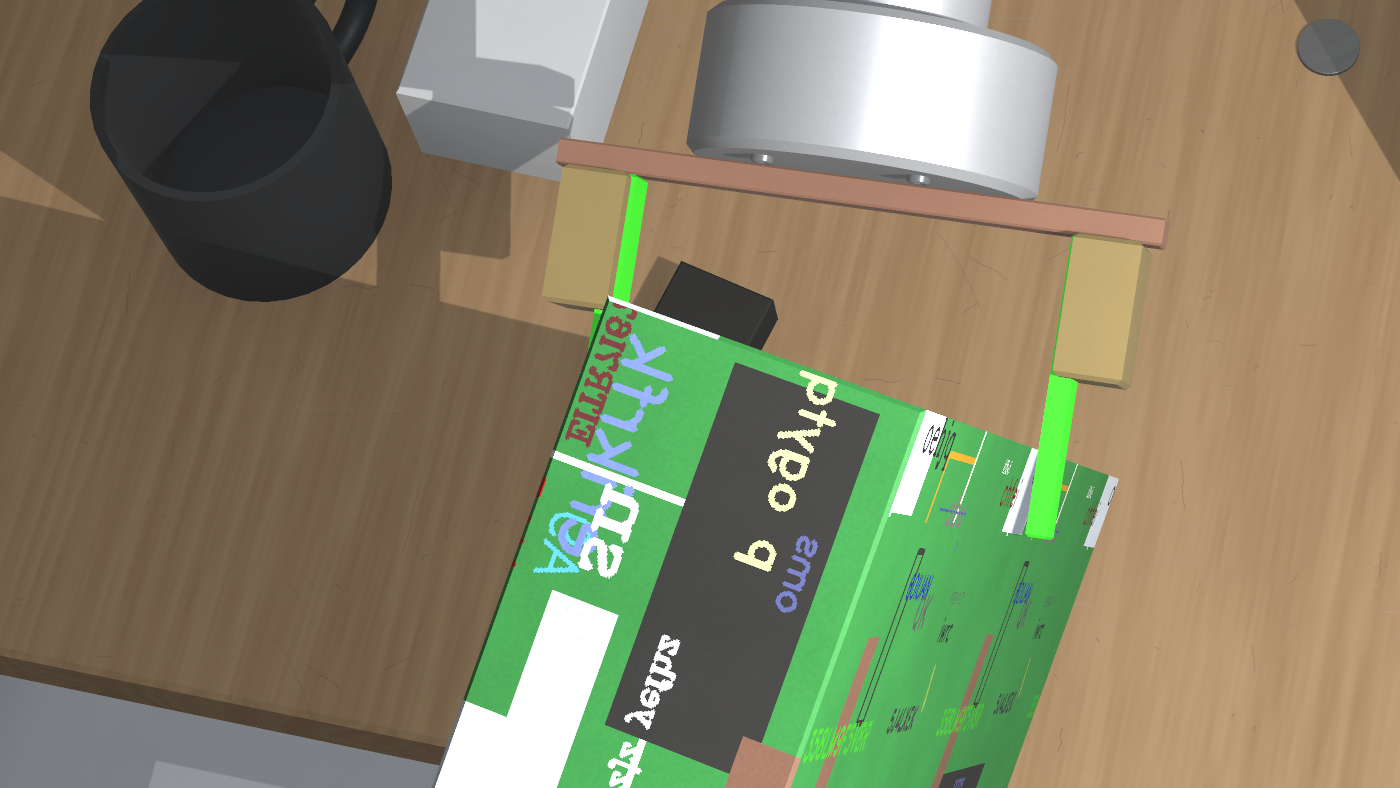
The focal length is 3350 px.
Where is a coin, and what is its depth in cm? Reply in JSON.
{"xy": [1328, 47], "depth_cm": 106.2}
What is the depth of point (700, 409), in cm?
58.2
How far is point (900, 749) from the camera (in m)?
0.672
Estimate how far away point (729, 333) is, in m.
1.033
